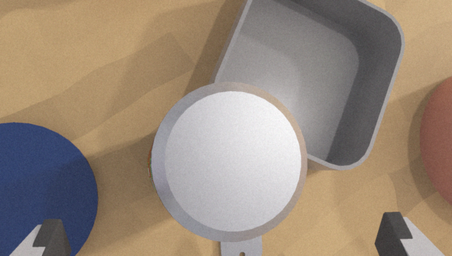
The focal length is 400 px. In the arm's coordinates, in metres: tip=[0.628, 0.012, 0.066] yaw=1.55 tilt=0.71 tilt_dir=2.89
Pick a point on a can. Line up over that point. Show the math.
Can: pixel (228, 161)
Spot straight below the gripper: (186, 202)
Error right in the picture: about 0.001 m
Error up in the picture: about 0.024 m
Picture right, in the arm's axes = (cos(yaw), sin(yaw)) = (cos(1.55), sin(1.55)) = (0.021, 1.000)
Picture up, in the arm's axes = (-sin(yaw), cos(yaw)) = (-1.000, 0.021)
Move = error right * picture right + error up * picture up = 0.001 * (0.021, 1.000) + 0.024 * (-1.000, 0.021) = (-0.024, 0.002) m
Target = tip + move = (0.628, 0.012) + (-0.024, 0.002) = (0.604, 0.014) m
Distance to move = sqrt((-0.024)^2 + 0.002^2) = 0.024 m
Lined up before the move (within 0.02 m)? 0.024 >= 0.02, so no
